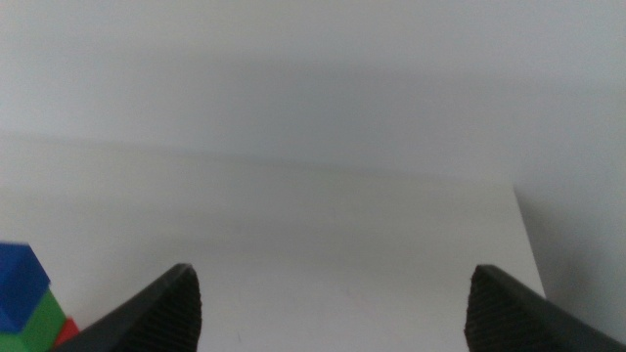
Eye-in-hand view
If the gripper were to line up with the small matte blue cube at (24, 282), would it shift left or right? left
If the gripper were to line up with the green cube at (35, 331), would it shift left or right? left
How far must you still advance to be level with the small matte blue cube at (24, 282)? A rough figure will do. 200 mm
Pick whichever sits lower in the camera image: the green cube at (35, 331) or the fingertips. the green cube at (35, 331)
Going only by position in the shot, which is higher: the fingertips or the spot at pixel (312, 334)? the fingertips
